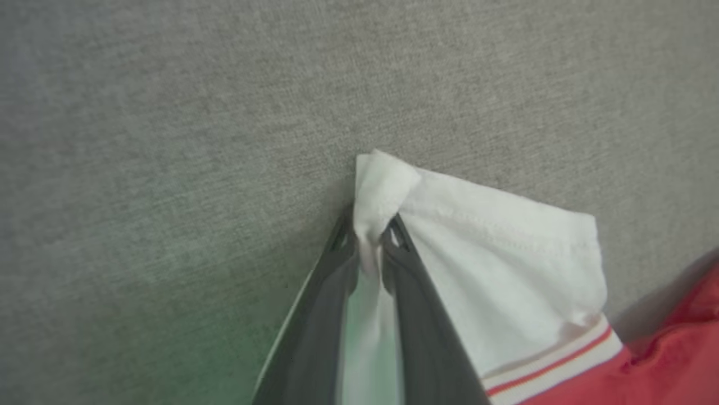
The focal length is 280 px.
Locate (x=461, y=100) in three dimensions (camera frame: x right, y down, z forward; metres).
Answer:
(0.036, -0.032, 0.094)

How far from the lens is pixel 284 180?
84 mm

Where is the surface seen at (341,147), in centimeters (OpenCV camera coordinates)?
(-0.5, -1.5, 8.7)

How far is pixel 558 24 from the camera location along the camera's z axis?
0.101 metres

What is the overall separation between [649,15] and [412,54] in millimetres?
117

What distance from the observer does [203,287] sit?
0.082 meters

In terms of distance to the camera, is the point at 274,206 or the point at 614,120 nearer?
the point at 274,206

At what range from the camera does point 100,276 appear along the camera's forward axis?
2.99 inches

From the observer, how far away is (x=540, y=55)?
0.100m

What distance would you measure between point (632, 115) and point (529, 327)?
10.1 cm

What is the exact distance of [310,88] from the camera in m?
0.083

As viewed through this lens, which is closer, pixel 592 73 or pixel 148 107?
pixel 148 107

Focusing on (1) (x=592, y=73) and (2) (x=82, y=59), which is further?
(1) (x=592, y=73)

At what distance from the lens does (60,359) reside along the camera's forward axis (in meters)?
0.076

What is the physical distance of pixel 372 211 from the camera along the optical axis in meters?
0.085

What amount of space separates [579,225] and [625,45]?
78 millimetres

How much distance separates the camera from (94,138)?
7.2 cm

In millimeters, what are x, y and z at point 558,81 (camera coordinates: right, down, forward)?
(77, -43, 102)

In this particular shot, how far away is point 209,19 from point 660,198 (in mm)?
199

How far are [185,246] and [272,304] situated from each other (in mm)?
32
